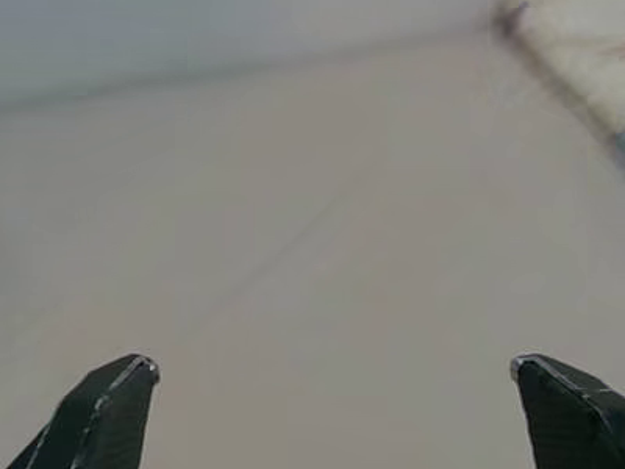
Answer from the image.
How far off is the spot at pixel x=185, y=11 from the spot at pixel x=102, y=72 in mm? Reply in plain English.

It comes to 147 millimeters.

How far does the camera sit from the spot at pixel x=66, y=432 in mm? Reply in plain English.

That's 80 millimeters.

From where this photo was taken, how far away is the spot at pixel x=624, y=457 in mm? Reply in plain English.

79 millimeters, roughly.

The spot at pixel x=567, y=57 and the spot at pixel x=314, y=222: which is further from the camera? Reply in plain English.

Looks like the spot at pixel x=567, y=57.

Distance, the spot at pixel x=66, y=432 to the spot at pixel x=567, y=57 in mm? Reply in plain English.

Close to 839 millimeters.

Need depth of the spot at pixel x=352, y=82 from the camera. Measure in mm. Reply in plain English.

Close to 870 millimeters.

Compute the depth of the spot at pixel x=102, y=72 in camera coordinates. Measure in mm. Reply in plain English.

The spot at pixel x=102, y=72 sits about 902 millimeters away.

